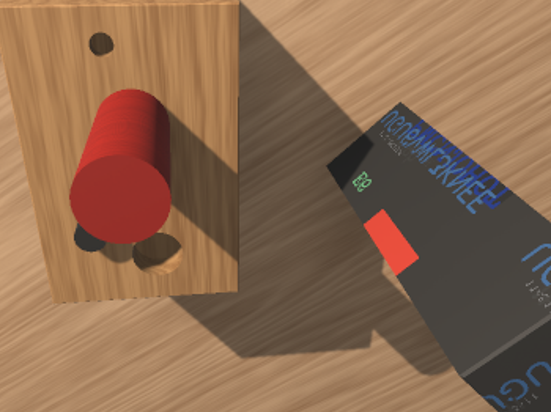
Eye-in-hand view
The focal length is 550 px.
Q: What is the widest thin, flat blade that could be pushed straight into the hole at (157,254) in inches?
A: 0.7 inches
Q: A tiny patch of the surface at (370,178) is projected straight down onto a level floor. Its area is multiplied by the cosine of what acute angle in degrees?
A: 90°
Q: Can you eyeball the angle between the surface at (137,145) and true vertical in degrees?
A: 0°
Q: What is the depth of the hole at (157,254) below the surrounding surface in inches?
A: 0.4 inches
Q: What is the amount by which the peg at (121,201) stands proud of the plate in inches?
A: 2.1 inches
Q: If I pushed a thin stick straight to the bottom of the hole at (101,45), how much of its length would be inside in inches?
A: 0.2 inches
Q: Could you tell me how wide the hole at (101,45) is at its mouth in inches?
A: 0.3 inches
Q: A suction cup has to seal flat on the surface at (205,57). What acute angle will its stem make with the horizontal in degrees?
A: 90°
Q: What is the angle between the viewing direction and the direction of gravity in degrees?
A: 30°
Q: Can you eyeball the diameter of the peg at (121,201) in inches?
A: 0.9 inches
